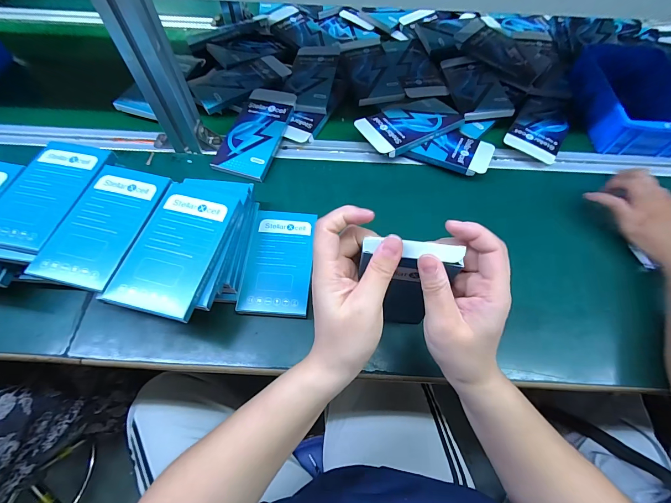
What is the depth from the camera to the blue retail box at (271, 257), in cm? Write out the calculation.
Opposite edges: (282, 211), (270, 315)
Real size parallel to the image plane ≈ 12.5 cm
Apparent size = sqrt((282 - 270)^2 + (315 - 211)^2) = 105 px
Focal length ≈ 310 px
Distance = focal length * real size / apparent size = 310 * 12.5 / 105 = 36.9 cm
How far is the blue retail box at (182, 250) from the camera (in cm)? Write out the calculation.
Opposite edges: (205, 182), (142, 311)
Real size parallel to the image plane ≈ 14.1 cm
Apparent size = sqrt((205 - 142)^2 + (311 - 182)^2) = 144 px
Distance = focal length * real size / apparent size = 310 * 14.1 / 144 = 30.4 cm
